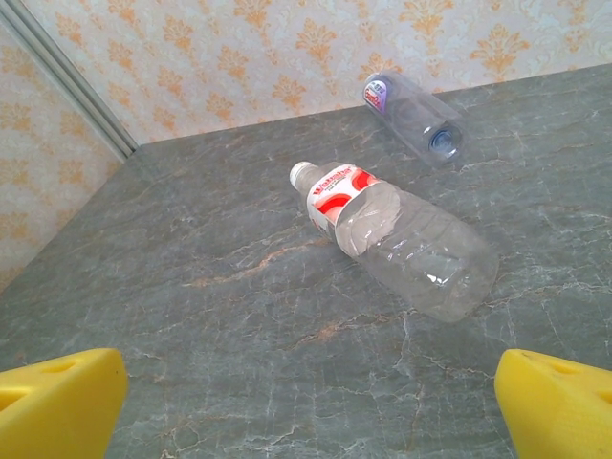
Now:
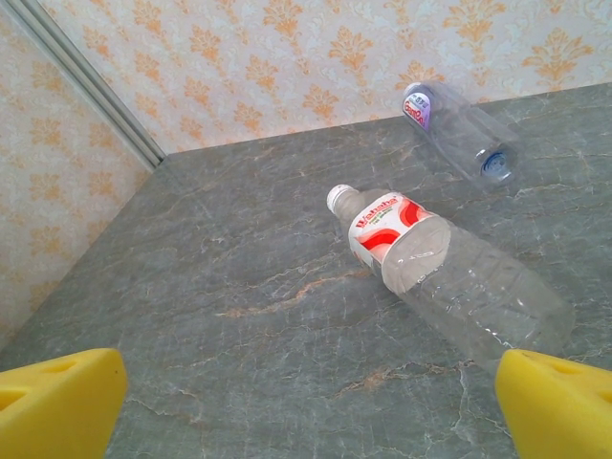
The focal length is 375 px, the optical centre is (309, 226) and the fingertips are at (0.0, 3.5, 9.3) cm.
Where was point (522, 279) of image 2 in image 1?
[452, 228]
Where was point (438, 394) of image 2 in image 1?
[383, 339]
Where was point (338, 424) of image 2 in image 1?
[293, 371]
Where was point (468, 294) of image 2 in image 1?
[406, 242]
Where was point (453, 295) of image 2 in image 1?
[394, 245]
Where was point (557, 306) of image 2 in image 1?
[481, 248]
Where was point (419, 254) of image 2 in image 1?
[367, 213]
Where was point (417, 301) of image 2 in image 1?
[365, 256]
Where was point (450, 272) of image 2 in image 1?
[393, 225]
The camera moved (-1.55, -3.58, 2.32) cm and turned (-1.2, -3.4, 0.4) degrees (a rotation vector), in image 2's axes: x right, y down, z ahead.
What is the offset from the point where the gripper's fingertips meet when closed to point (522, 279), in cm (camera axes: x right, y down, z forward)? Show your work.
In image 1: (452, 228)
Lens distortion: small
With the camera's turn undone = (452, 228) rotated by (1.2, 3.4, -0.4) degrees = (478, 219)
Shift in y = 219 - 279 = -60 px
Pixels from centre = 219 - 226 = -7 px
Depth = (focal length * move down - pixels from centre * move ahead) / shift = (375 * (-3.58) - (-7) * 2.32) / (-60) = (-1342.5 - (-16.24)) / (-60) = -1326.26 / (-60) = 22.1 cm
Right of the camera = (x - centre x) * depth / focal length = (522 - 309) * 22.1 / 375 = 12.6 cm
Down from the camera = (y - centre y) * depth / focal length = (279 - 226) * 22.1 / 375 = 3.1 cm
Offset = (right, down, depth) - fingertips = (12.6, 3.1, 22.1) - (0.0, 3.5, 9.3) = (12.6, -0.4, 12.8) cm
Between the fingers? no
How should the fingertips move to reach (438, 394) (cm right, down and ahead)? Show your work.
In image 1: (383, 339)
Lens distortion: small
With the camera's turn undone = (383, 339) rotated by (1.2, 3.4, -0.4) degrees = (407, 331)
Shift in y = 331 - 394 = -63 px
Pixels from centre = 331 - 226 = 105 px
Depth = (focal length * move down - pixels from centre * move ahead) / shift = (375 * (-3.58) - 105 * 2.32) / (-63) = (-1342.5 - 243.6) / (-63) = -1586.1 / (-63) = 25.2 cm
Right of the camera ≈ 8.7 cm
Down from the camera ≈ 11.4 cm
Offset = (right, down, depth) - fingertips = (8.7, 11.4, 25.2) - (0.0, 3.5, 9.3) = (8.7, 7.9, 15.9) cm
Between the fingers? no
